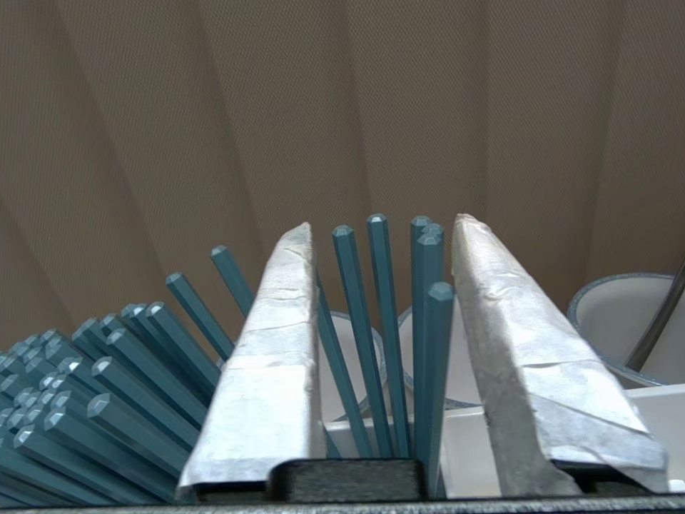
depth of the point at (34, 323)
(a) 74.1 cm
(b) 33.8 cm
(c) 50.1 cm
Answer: (b) 33.8 cm
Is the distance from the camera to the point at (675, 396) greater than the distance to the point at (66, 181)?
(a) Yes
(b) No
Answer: (b) No
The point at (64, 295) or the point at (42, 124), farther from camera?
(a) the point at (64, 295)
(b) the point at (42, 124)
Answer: (a) the point at (64, 295)
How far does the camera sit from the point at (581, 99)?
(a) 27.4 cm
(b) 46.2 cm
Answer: (a) 27.4 cm
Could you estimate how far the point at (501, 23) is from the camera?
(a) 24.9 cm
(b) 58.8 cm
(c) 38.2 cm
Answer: (a) 24.9 cm
